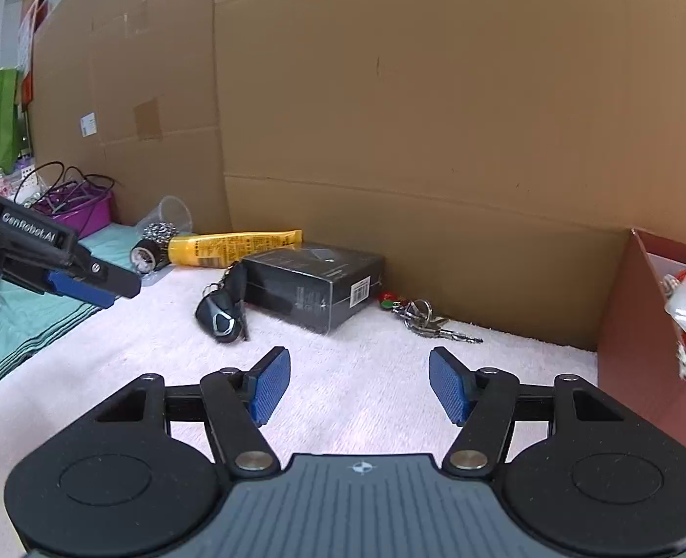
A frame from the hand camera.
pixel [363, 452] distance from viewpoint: 21 centimetres
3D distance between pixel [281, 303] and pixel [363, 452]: 15 centimetres
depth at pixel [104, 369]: 27 centimetres
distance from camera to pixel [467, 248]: 30 centimetres
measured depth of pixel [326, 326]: 31 centimetres
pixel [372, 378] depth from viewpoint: 27 centimetres
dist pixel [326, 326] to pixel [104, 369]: 21 centimetres
